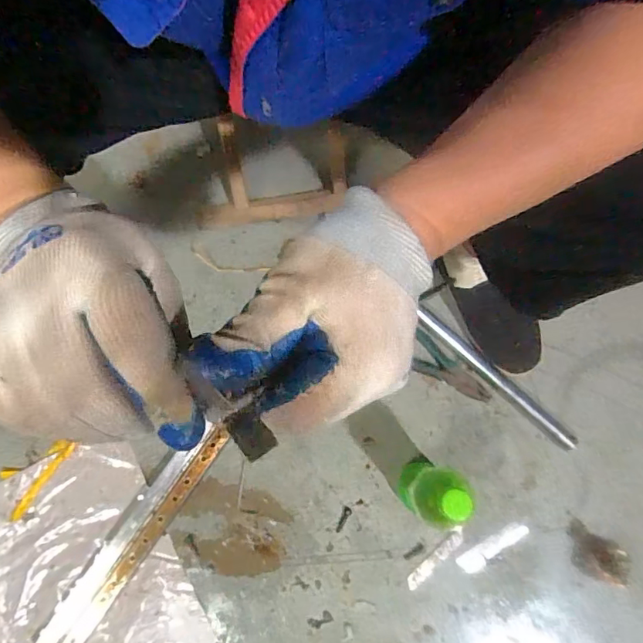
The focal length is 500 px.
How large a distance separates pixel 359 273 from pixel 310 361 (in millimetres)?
44

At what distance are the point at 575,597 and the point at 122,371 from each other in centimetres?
73.4

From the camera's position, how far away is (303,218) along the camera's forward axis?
790 mm

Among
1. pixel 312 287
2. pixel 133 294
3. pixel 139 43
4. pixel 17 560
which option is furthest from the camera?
pixel 17 560

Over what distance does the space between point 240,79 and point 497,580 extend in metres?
0.695

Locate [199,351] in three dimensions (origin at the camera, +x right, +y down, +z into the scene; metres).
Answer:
(-0.048, 0.012, 0.195)

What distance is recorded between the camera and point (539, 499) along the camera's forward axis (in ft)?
2.340

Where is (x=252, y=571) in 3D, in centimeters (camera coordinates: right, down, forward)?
(-9.5, 34.3, 69.1)

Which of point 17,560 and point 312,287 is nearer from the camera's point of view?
point 312,287

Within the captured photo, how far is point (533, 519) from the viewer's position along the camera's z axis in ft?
2.320

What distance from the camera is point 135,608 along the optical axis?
67.5 cm

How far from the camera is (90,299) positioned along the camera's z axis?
0.189 m

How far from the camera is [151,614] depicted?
0.675 meters

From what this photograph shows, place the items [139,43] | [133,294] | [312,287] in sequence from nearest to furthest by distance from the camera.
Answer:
[133,294] < [312,287] < [139,43]

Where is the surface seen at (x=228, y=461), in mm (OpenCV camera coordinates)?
(-134, 198, 710)

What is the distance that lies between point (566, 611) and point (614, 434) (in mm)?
245

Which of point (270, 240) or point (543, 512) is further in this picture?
point (270, 240)

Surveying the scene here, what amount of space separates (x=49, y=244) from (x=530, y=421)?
697 millimetres

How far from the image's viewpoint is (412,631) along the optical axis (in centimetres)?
68.2

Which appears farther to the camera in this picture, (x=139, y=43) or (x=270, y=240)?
(x=270, y=240)

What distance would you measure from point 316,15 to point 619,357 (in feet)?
2.207

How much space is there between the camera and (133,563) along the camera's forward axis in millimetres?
679

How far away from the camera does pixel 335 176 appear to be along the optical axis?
75.9cm
